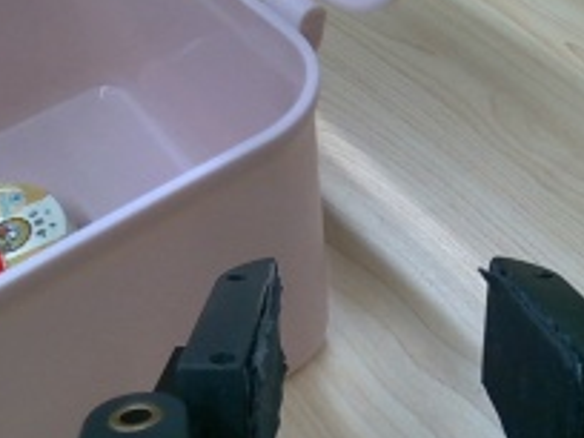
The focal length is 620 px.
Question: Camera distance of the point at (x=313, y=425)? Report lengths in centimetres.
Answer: around 22.3 centimetres

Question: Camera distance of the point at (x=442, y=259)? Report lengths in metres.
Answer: around 0.261 metres

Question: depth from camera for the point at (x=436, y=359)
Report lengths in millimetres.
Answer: around 233 millimetres

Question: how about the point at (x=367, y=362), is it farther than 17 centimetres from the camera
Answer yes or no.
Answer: yes

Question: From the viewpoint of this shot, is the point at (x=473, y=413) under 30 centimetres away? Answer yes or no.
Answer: yes

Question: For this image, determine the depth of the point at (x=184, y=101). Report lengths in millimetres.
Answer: around 284 millimetres

